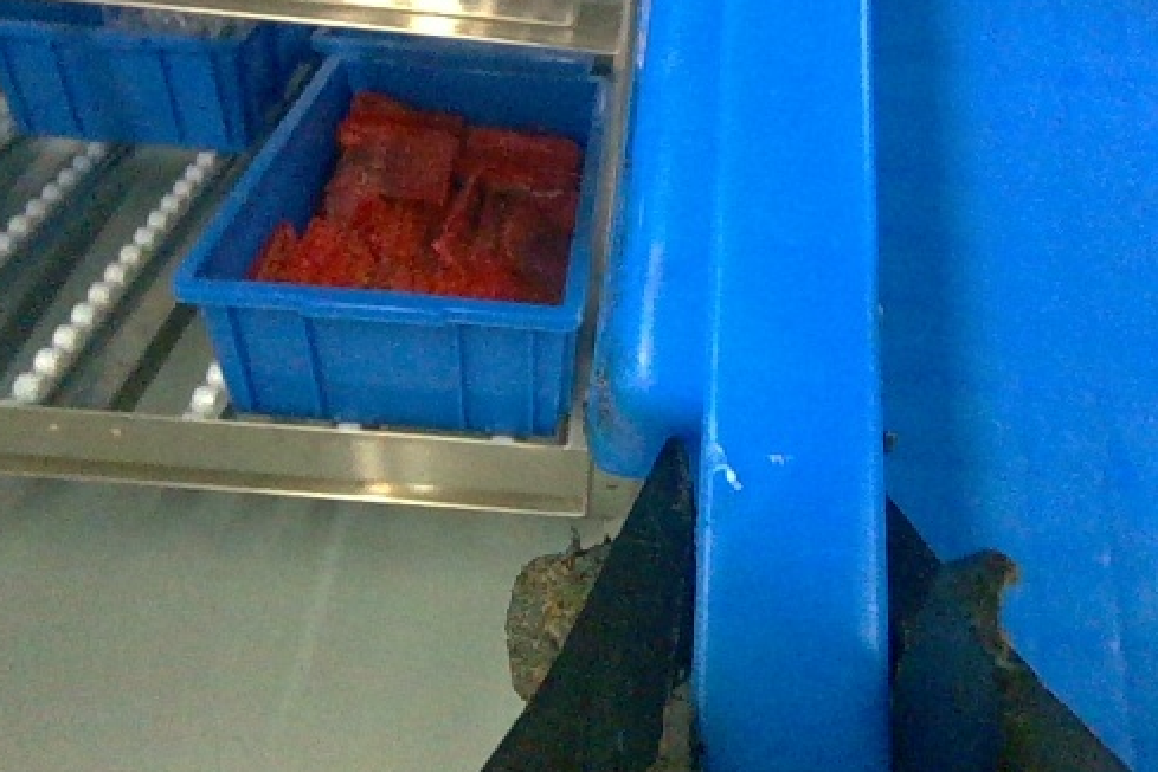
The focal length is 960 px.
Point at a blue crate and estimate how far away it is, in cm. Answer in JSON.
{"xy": [306, 351], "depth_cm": 80.9}
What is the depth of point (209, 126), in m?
1.176
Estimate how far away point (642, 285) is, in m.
0.084
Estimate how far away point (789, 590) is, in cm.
7.1
